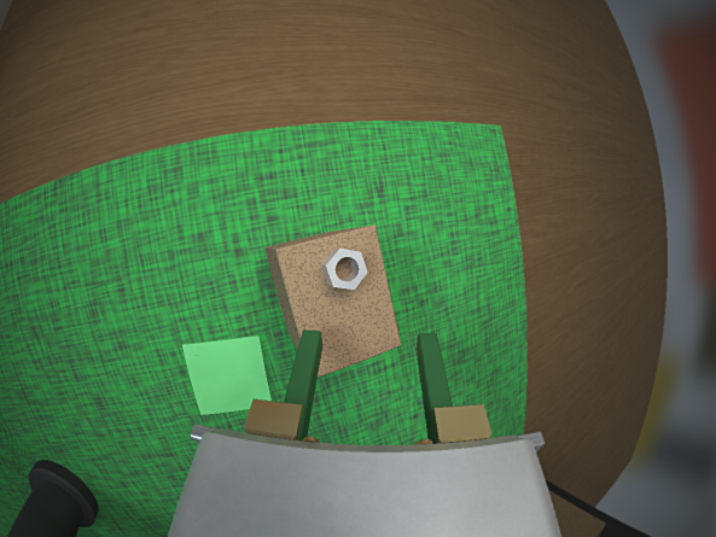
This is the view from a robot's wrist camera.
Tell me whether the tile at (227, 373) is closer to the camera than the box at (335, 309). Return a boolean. False
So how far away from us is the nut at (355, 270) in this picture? 15.8 cm.
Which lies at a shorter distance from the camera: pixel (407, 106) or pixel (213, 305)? Pixel (213, 305).
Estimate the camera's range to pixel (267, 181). 23.4 cm.
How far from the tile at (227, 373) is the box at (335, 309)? 13.6 cm.
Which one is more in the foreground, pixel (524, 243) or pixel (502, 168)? Pixel (502, 168).
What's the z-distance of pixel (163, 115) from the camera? 70.1 cm.
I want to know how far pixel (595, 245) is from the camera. 152.3 cm.
